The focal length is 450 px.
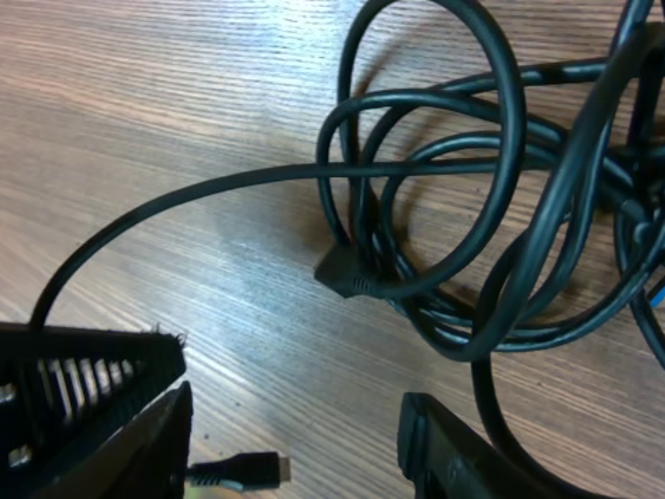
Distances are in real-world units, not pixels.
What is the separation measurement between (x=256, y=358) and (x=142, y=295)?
0.098 metres

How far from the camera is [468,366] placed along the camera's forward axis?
203 mm

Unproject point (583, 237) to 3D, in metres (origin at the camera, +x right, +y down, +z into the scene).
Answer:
(0.072, -0.003, 0.133)

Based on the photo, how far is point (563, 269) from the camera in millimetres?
142

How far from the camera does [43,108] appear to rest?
292mm

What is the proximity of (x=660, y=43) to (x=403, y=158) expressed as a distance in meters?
0.094

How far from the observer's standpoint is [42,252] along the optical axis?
344 millimetres

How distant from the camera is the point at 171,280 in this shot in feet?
0.918

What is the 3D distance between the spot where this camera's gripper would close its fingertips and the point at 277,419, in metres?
0.190

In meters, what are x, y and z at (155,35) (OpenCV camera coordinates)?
(-0.094, -0.114, 0.232)

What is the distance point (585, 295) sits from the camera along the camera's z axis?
0.174m

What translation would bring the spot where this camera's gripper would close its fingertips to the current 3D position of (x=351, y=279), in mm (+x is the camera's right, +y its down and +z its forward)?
(14, -23, 87)

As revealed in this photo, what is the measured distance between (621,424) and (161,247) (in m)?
0.249

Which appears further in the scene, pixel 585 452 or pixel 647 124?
pixel 585 452

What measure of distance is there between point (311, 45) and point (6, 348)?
0.165m

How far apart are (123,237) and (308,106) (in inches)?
6.48

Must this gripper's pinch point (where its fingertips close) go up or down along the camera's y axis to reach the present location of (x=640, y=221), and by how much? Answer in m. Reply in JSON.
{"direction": "up", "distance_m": 0.043}

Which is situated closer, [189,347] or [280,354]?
[280,354]

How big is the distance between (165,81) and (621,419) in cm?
26.2

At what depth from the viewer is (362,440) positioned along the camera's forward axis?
0.244 meters

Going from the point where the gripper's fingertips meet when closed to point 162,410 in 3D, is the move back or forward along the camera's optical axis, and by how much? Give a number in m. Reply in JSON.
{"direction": "back", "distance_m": 0.017}

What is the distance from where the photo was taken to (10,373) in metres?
0.139

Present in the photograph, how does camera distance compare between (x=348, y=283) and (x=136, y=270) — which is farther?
(x=136, y=270)

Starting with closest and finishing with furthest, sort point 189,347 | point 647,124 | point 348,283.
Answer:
point 647,124 < point 348,283 < point 189,347

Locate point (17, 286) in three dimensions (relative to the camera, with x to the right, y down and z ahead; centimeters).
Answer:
(-28.1, 3.3, 38.0)

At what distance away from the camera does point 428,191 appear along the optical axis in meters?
0.189

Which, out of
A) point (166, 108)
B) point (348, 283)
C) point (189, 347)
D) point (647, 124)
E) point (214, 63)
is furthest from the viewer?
point (189, 347)
